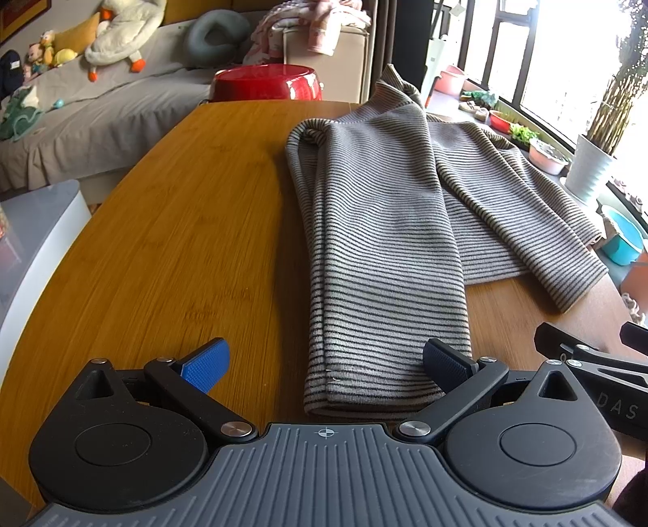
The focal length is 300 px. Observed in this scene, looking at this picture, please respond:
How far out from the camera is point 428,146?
0.27 m

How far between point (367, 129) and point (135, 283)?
263 millimetres

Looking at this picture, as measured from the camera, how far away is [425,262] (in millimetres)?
188

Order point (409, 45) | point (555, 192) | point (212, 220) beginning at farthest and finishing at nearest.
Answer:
point (409, 45) → point (555, 192) → point (212, 220)

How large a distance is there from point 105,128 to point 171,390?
3.632 feet

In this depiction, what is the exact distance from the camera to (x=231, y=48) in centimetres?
102.2

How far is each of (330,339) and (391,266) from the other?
62 millimetres

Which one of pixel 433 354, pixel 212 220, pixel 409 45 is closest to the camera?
pixel 433 354

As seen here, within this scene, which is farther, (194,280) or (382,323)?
(194,280)

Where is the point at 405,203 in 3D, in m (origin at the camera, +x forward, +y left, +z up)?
(0.235, -0.065, 0.051)

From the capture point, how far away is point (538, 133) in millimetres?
1803

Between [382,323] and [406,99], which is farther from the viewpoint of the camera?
[406,99]

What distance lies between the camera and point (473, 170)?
292 mm

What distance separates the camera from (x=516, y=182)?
276 mm

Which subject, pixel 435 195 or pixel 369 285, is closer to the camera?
pixel 369 285

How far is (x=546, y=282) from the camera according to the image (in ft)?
0.62

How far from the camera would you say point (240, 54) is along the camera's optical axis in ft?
3.44

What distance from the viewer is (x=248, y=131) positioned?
13.92 inches

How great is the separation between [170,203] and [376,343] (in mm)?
212

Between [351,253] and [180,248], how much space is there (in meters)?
0.12

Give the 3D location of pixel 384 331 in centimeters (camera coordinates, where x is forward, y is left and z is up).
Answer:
(15.6, -3.2, -3.4)

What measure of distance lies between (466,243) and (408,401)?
0.13 m

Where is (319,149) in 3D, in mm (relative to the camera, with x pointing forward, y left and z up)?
(271, 4, 111)
